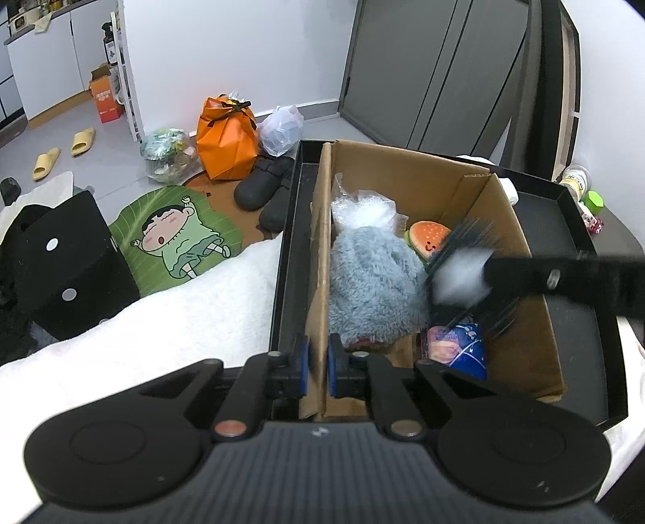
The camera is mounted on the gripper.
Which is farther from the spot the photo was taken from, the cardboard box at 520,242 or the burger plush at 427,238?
the burger plush
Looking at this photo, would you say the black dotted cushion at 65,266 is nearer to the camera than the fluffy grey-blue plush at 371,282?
no
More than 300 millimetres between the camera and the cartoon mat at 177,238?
yes
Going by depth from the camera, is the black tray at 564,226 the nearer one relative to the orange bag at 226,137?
yes
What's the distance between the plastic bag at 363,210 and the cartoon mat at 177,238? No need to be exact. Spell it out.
seven hundred forty-nine millimetres
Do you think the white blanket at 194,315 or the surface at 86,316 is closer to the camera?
the white blanket at 194,315
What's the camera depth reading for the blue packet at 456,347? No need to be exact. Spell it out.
two hundred six millimetres
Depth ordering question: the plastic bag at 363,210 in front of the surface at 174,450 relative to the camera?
no
